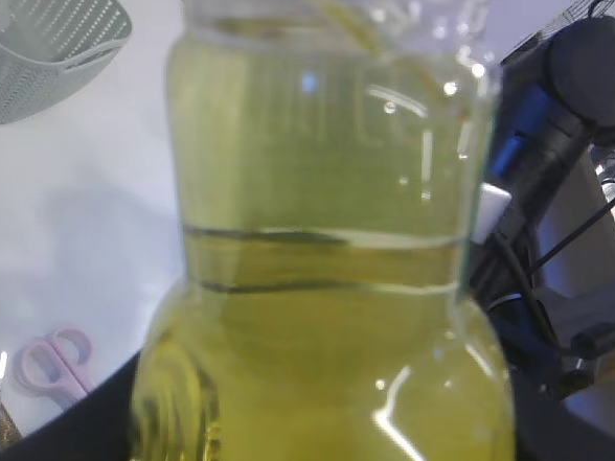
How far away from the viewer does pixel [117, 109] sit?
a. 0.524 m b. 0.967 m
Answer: a.
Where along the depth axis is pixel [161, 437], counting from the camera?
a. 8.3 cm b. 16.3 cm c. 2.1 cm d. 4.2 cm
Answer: a.
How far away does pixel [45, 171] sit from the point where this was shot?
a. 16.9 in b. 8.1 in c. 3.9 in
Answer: a.
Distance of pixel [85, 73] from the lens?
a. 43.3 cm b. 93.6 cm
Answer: a.
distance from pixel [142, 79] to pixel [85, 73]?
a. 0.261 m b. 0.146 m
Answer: b.
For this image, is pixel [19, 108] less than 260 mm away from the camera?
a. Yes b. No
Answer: b.
